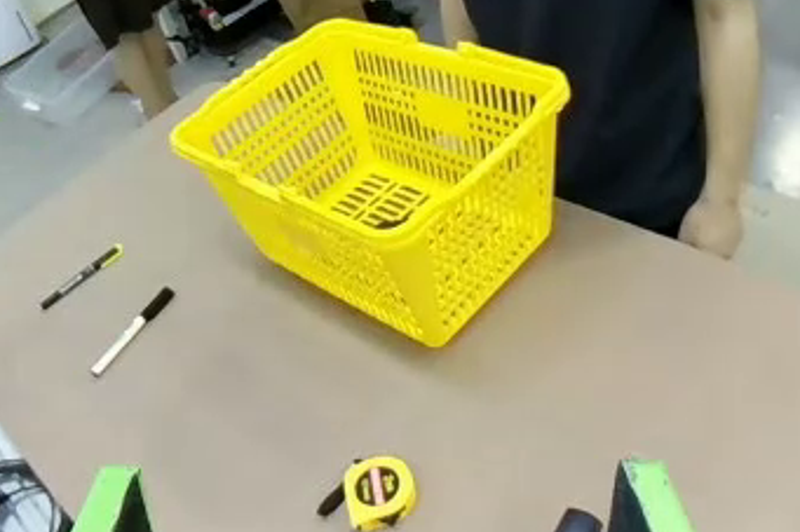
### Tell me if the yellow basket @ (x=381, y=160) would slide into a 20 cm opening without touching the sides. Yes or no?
No

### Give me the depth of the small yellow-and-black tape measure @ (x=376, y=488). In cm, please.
Maybe 68.6 cm.

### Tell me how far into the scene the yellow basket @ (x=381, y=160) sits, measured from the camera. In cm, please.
Looks like 103.4 cm.

